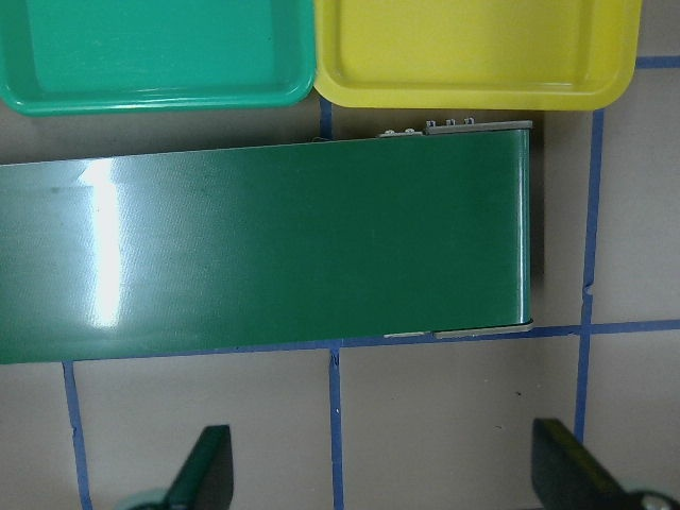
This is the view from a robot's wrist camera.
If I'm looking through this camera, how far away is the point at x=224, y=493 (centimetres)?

13.8 cm

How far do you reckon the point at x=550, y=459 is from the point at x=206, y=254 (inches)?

11.5 in

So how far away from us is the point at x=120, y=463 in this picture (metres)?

0.474 m

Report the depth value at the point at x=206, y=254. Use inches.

14.6 in

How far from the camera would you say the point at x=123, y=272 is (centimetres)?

37.0 cm

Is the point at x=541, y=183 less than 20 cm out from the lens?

no

